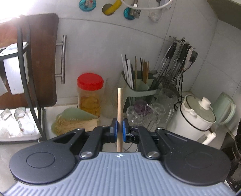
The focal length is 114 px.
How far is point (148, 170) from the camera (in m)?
0.046
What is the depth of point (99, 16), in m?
0.313
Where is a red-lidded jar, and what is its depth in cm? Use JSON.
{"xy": [90, 92], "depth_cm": 36.8}
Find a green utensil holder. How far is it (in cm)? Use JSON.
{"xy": [141, 89], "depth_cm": 47.6}
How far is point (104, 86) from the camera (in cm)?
42.7
